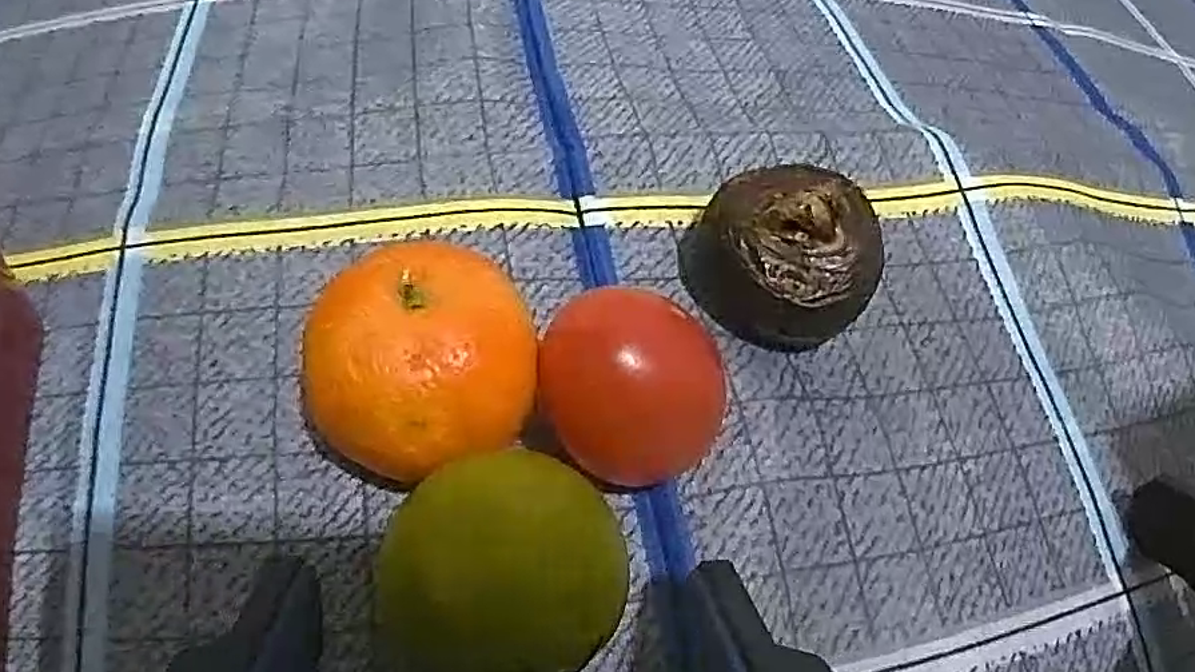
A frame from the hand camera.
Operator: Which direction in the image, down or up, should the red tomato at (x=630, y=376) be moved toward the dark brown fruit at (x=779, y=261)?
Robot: Up.
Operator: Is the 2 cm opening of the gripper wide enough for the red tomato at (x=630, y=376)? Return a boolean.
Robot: False
